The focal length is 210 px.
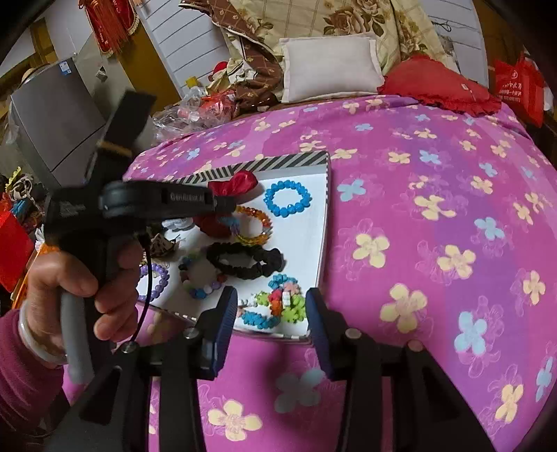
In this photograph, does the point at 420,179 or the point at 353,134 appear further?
the point at 353,134

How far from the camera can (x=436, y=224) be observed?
16.9 cm

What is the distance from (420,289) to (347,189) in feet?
0.488

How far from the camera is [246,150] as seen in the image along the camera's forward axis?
1.286ft

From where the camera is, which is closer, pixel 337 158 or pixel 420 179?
pixel 420 179

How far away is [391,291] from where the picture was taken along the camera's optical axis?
0.493 feet

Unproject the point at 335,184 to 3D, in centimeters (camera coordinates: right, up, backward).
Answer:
(8.6, 6.9, -25.7)

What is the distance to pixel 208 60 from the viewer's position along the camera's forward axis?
0.826 m

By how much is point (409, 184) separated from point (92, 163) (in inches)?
12.07

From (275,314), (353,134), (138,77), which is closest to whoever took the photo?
(275,314)

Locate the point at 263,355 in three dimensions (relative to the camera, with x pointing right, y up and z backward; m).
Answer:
(-0.004, -0.095, -0.154)

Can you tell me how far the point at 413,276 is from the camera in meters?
0.150

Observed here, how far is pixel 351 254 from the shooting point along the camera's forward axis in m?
0.187

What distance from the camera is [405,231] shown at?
179 mm

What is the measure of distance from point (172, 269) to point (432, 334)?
0.286 meters

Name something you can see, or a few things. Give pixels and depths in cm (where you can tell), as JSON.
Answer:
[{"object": "black scrunchie", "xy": [244, 259], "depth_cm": 21.9}, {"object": "colorful flower-bead bracelet", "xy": [275, 303]}]

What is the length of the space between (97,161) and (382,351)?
174 mm

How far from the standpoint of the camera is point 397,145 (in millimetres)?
272
